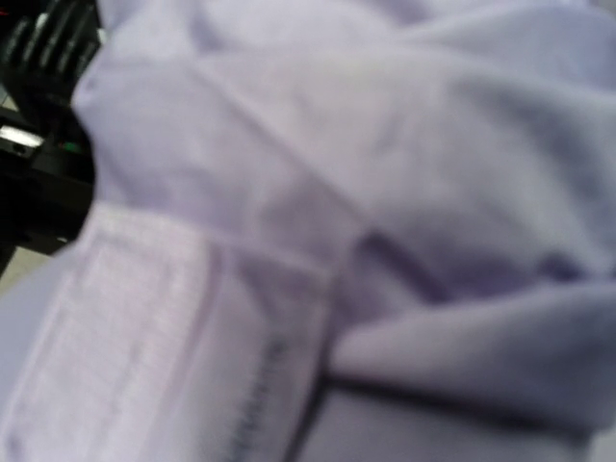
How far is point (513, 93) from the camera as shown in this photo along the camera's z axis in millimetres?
78
